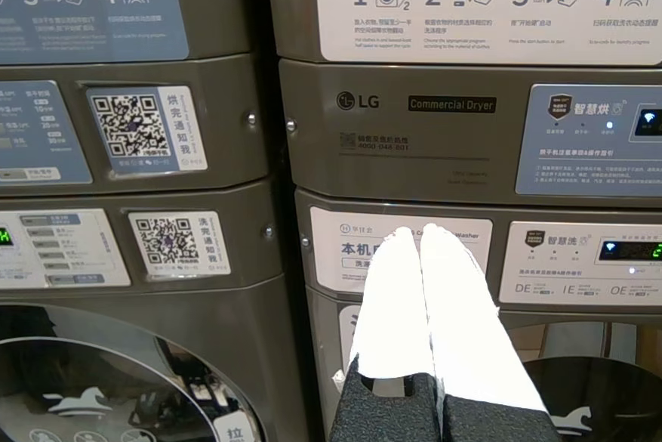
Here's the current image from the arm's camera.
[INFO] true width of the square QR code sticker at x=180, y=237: 9.6 centimetres
